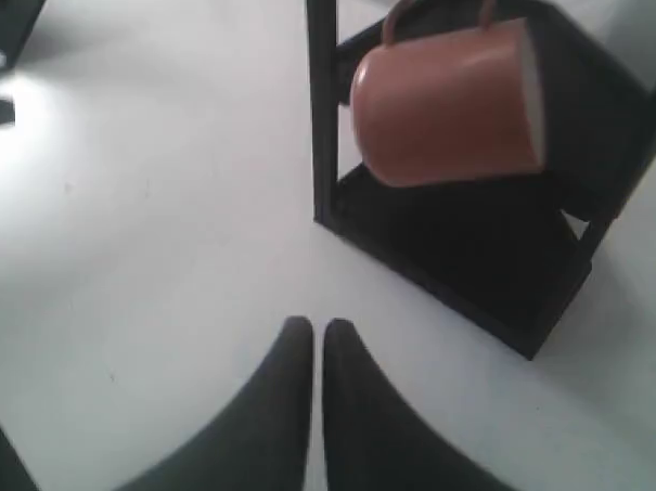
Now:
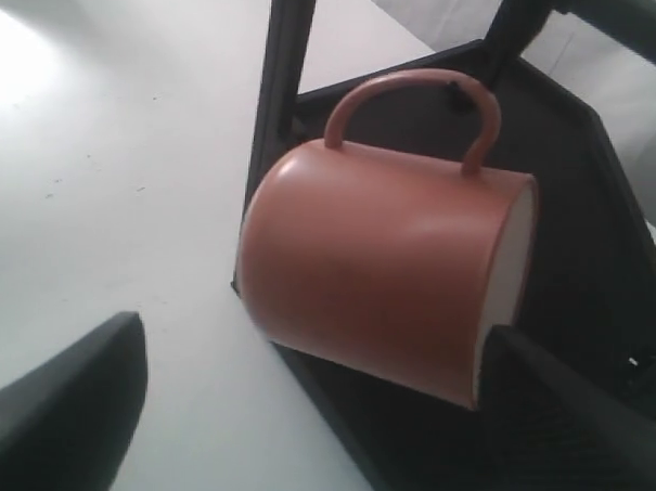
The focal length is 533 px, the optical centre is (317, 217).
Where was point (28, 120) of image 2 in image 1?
[100, 155]
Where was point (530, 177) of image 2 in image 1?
[522, 21]
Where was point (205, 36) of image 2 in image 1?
[210, 52]
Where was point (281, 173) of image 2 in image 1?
[360, 77]
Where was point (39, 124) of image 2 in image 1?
[109, 155]
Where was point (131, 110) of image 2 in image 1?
[176, 125]
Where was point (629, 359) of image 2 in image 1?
[629, 152]
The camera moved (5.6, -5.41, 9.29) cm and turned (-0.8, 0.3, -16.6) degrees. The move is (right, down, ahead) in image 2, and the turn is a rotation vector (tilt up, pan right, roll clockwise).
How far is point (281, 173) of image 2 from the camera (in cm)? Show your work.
Match in image 1: (360, 77)
Lens distortion: small
With the camera's turn undone = (360, 77) rotated by (0.8, -0.3, 16.6) degrees = (397, 87)
Shift in x = 397 - 281 = 116 px
Pixels from centre = 397 - 317 = 80 px
Depth = (focal length · move right - pixels from centre · move ahead) / shift = (533 · 5.6 - 80 · 9.29) / 116 = (2984.8 - 743.2) / 116 = 2241.6 / 116 = 19.3 cm
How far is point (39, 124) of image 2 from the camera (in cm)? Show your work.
Match in image 1: (109, 155)
Lens distortion: small
With the camera's turn undone = (109, 155) rotated by (0.8, -0.3, 16.6) degrees = (133, 90)
Shift in x = 133 - 39 = 94 px
Pixels from centre = 133 - 317 = -184 px
Depth = (focal length · move right - pixels from centre · move ahead) / shift = (533 · 5.6 - (-184) · 9.29) / 94 = (2984.8 - (-1709.36)) / 94 = 4694.16 / 94 = 49.9 cm
